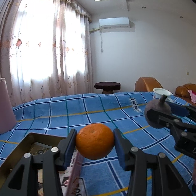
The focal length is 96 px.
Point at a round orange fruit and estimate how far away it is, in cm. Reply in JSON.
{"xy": [94, 141], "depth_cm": 9.2}
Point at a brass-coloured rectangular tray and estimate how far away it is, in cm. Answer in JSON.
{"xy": [23, 140], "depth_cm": 17.8}
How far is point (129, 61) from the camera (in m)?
2.158
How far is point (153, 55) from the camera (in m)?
1.888
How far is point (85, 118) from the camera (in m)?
0.366
